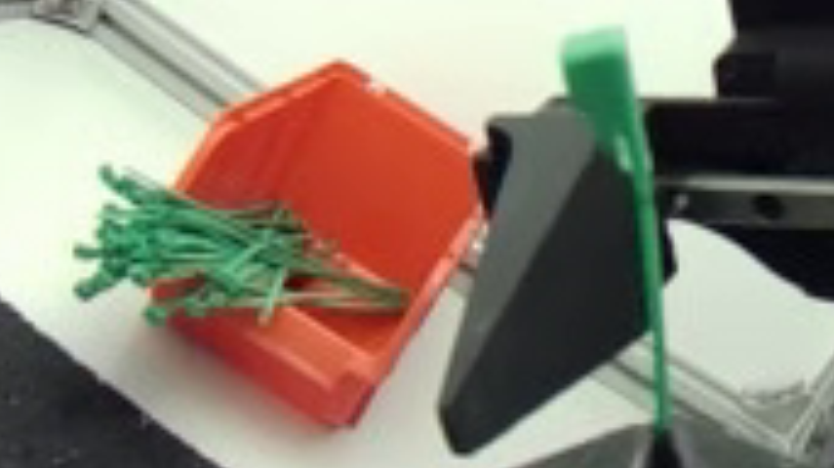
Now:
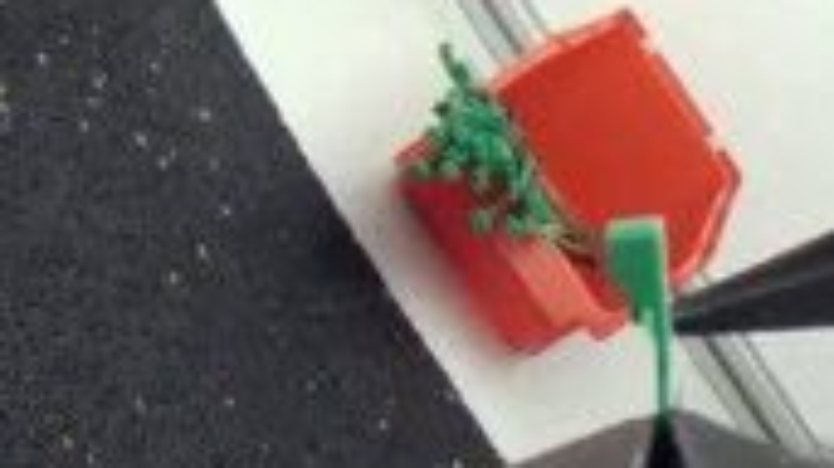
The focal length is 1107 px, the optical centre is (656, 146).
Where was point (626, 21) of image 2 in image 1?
[342, 73]
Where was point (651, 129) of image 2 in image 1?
[410, 161]
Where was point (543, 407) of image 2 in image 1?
out of view
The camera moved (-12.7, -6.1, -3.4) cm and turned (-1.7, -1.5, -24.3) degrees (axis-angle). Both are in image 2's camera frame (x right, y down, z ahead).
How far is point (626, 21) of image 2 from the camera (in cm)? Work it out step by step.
Match in image 1: (342, 73)
Lens distortion: too large to triangulate
Depth ≈ 75.1 cm
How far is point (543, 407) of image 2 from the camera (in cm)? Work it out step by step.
Match in image 1: out of view, so can't triangulate
Depth ≈ 60.7 cm
